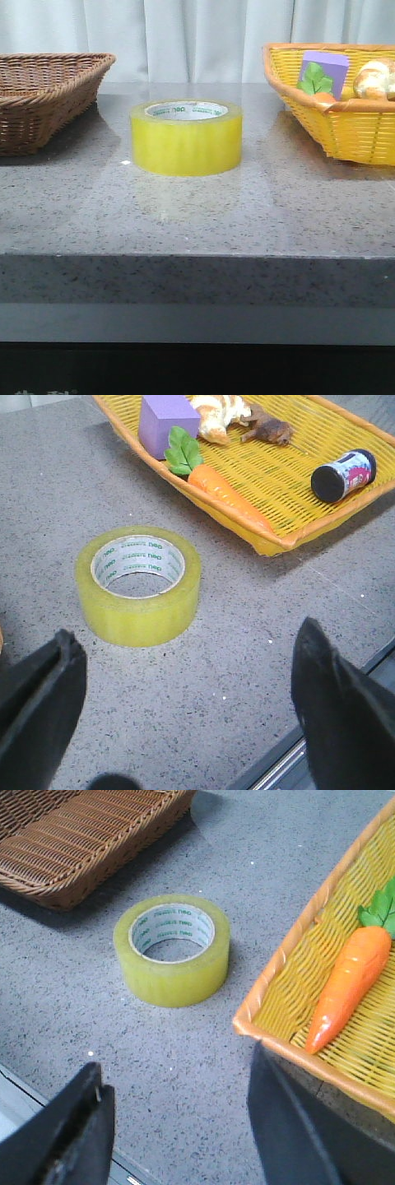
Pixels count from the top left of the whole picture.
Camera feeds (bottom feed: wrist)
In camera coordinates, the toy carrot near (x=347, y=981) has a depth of 35.1 centimeters.
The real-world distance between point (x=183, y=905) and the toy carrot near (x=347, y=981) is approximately 16.8 centimeters.
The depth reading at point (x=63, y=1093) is 9.2 centimeters.
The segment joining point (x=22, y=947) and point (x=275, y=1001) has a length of 28.3 centimeters.
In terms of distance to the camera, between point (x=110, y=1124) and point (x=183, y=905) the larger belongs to point (x=183, y=905).
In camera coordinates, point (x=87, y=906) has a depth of 47.5 centimeters.
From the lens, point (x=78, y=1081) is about 9.8 centimeters away.
